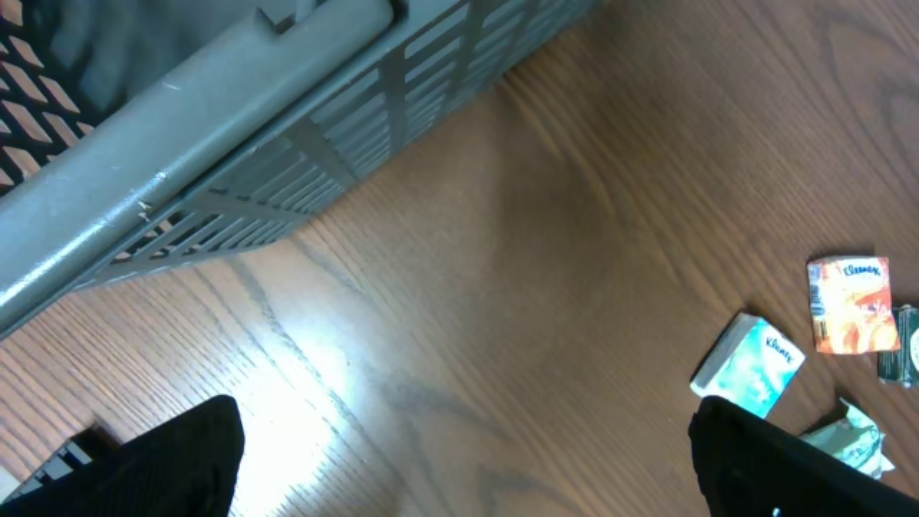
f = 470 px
**Next, the distance between the snack bag located at (850, 279) and the packet located at (850, 438). Reply in plain English.**
Approximately 123mm.

**Work out how long the snack bag located at (850, 279) is. Reply in plain English.**
My estimate is 74mm.

**How far back from the lens is the packet located at (850, 438)? Reply in plain English.**
Estimated at 356mm.

**Looking at this photo, what's the depth of the snack bag located at (850, 279)? Reply in plain English.**
Looks like 353mm.

